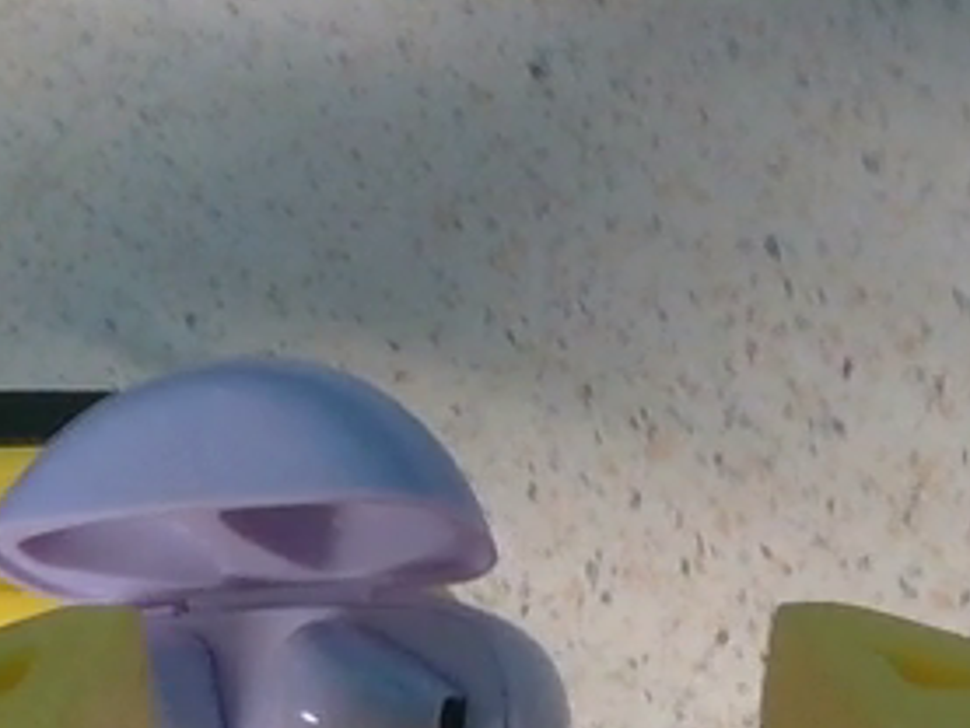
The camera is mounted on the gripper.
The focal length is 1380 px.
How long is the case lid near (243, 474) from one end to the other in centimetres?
4
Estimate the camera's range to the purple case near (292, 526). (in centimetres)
12
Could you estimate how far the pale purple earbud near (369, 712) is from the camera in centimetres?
11
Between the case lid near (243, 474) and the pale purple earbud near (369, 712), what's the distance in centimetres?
2
